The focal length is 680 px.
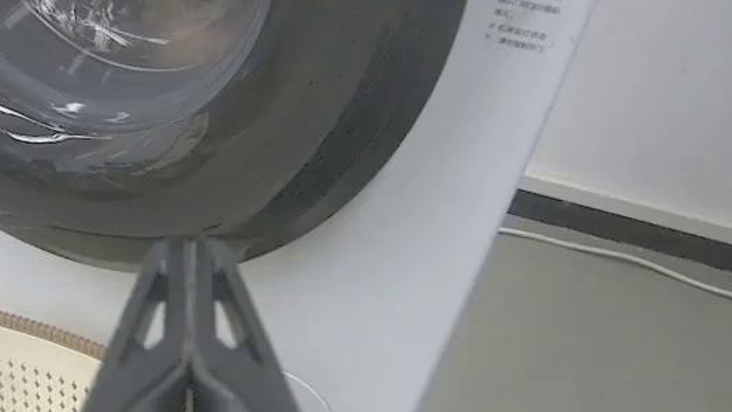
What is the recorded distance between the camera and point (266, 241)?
42.6cm

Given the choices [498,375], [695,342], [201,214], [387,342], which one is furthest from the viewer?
[695,342]

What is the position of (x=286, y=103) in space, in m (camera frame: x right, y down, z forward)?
(-0.045, -0.058, 0.382)

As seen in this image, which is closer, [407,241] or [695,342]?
[407,241]

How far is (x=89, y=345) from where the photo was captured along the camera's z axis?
20.14 inches

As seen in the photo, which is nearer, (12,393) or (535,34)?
(535,34)

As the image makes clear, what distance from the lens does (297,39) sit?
1.198ft

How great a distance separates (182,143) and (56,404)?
0.989 feet

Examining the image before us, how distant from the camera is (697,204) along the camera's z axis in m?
1.016

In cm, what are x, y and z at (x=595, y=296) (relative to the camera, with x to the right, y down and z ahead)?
(28.4, 11.7, 96.6)

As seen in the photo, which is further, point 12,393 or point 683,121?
point 683,121

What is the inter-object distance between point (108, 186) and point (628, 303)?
741mm

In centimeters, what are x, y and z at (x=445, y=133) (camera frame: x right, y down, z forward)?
(4.3, -4.2, 41.5)

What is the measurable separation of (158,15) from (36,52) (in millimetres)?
117

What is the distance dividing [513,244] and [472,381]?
0.907ft

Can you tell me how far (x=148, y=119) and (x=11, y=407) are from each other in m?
0.324

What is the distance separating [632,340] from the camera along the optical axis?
911mm

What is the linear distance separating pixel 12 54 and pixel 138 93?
0.114 metres

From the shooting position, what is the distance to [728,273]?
1.046 m

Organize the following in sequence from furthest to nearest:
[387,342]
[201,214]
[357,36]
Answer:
1. [387,342]
2. [201,214]
3. [357,36]

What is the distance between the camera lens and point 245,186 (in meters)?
0.413

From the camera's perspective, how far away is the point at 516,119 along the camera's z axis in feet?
1.322

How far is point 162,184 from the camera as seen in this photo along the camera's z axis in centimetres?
43.1
